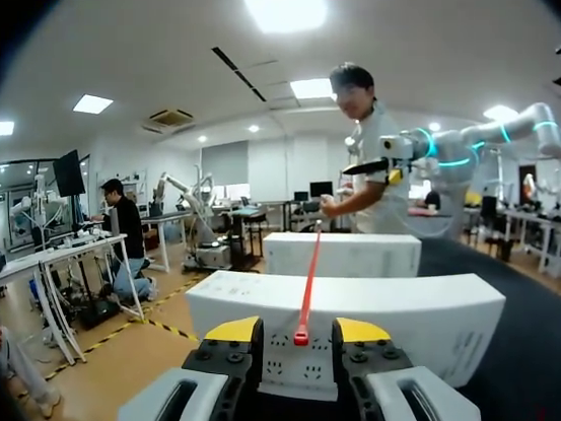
Determine the additional camera distance of point column 233, row 208 over point column 332, row 63. Give it in m. Return JSON.
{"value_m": 3.23}
Need to know if point column 416, row 82 is further from the camera than point column 322, row 155. Return JSON.
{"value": false}
depth of point column 210, row 124 relative to point column 150, row 375, how much more
Give it in m. Return JSON.
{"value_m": 3.32}
What depth does the camera see point column 217, row 260 at (m)? Return JSON.
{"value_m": 2.55}
Report the point-to-point distance between point column 210, row 124 and point column 233, row 208. Give it in m. Return JSON.
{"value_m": 2.22}
